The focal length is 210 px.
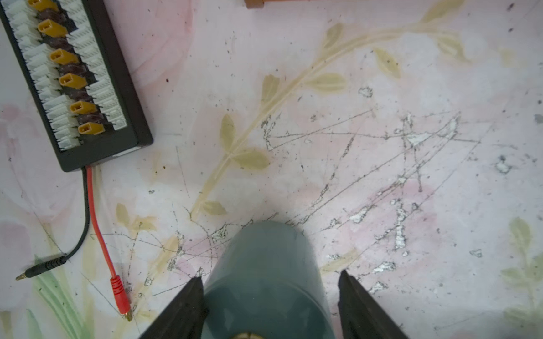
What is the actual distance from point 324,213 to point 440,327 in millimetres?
130

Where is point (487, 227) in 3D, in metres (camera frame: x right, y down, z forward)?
(0.164, 0.041, 0.159)

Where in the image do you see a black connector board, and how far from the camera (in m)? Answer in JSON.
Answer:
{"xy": [70, 72], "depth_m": 0.153}

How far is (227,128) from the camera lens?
0.544ft

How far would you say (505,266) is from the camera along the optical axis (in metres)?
0.161

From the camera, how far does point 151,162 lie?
0.174 metres

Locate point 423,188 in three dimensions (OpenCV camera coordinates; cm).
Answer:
(11.5, 1.3, 15.9)

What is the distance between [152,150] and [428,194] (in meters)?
0.218

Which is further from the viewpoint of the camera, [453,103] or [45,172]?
[45,172]

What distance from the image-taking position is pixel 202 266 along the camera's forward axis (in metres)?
0.181

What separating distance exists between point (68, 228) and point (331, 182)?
9.12 inches

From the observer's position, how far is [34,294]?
19.9 centimetres

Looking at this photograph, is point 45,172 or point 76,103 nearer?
point 76,103

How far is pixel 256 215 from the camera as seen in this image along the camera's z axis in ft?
0.565

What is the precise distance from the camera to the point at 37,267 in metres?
0.187

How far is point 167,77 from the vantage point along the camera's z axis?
165mm

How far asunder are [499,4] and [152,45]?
24.6 cm

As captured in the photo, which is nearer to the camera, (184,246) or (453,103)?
(453,103)
